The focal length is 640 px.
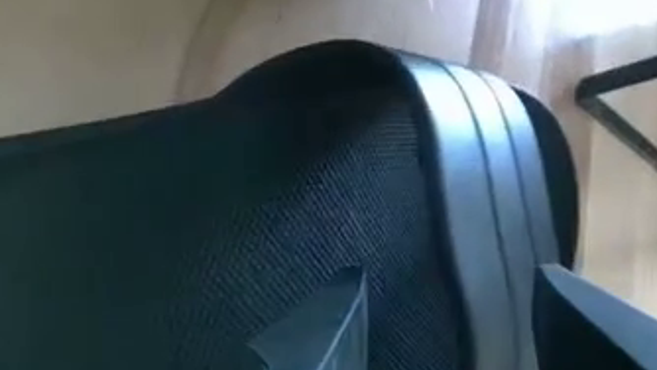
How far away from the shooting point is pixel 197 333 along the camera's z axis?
12.2cm

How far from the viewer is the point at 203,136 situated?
14.0cm

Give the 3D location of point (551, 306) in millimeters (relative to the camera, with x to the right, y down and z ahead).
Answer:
(33, 18, 91)

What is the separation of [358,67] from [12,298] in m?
0.081

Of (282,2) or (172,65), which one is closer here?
(172,65)

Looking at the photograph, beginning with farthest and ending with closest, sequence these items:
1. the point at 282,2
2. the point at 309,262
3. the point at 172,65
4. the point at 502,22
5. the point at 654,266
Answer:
the point at 654,266 → the point at 502,22 → the point at 282,2 → the point at 172,65 → the point at 309,262

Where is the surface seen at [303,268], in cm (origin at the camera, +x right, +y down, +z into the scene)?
(-0.4, 1.6, 12.5)

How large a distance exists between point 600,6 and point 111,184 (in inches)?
11.22

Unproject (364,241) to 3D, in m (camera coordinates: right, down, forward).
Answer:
(0.008, 0.011, 0.126)

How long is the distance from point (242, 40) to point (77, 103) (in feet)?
0.163

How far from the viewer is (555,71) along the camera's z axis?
0.933 ft

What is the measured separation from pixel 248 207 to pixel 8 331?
4.9 centimetres

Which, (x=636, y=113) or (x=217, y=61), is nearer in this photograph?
(x=217, y=61)

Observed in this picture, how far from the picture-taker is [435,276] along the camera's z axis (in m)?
0.124

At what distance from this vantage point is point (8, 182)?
134mm

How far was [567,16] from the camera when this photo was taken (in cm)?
30.1

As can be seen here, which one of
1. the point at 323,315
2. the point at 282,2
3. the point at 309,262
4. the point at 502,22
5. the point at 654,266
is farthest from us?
the point at 654,266

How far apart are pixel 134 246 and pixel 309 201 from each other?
0.036m

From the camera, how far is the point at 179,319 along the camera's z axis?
0.124 meters

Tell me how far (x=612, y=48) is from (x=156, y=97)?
260 mm

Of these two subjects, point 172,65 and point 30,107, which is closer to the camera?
point 30,107

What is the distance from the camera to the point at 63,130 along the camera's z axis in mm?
145

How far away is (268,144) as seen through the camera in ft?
0.446
